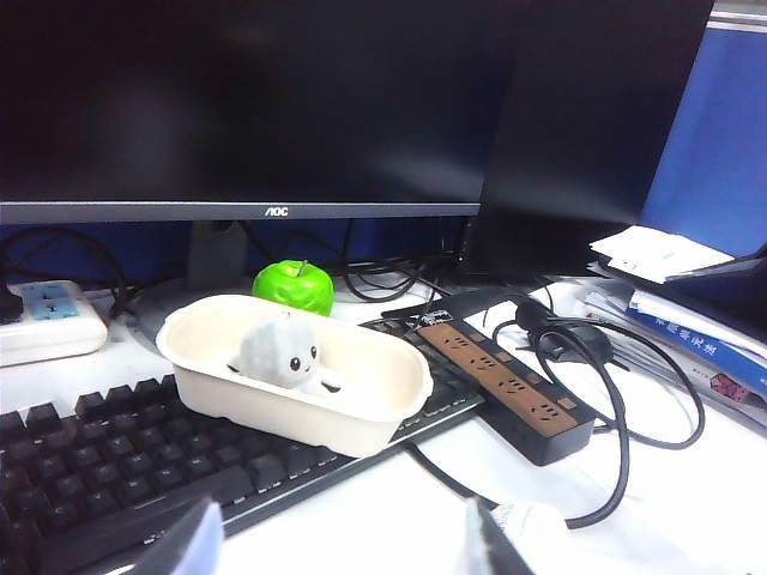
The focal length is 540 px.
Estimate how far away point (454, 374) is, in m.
0.506
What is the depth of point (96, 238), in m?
0.574
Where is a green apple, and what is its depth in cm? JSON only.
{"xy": [291, 282], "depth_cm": 51.8}
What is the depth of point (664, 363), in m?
0.678
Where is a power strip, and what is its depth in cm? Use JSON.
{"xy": [60, 324], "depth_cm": 46.3}
